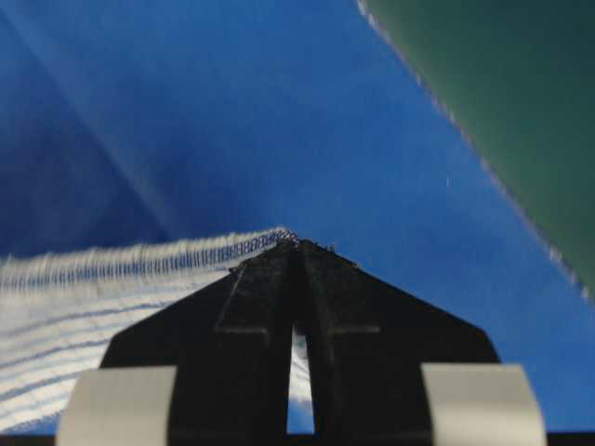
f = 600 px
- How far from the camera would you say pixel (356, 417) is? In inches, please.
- 3.1 in
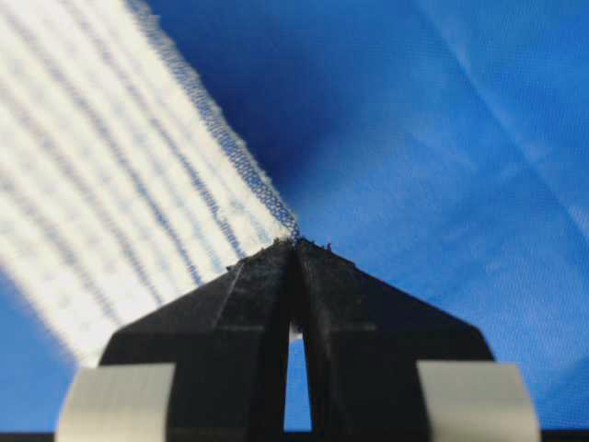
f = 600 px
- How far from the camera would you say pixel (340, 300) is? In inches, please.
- 4.1 in
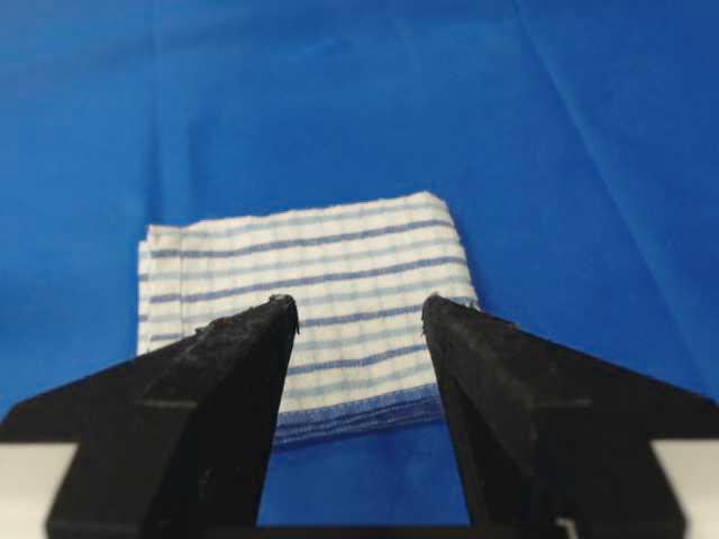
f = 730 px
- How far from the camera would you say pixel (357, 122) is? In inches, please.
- 19.3 in
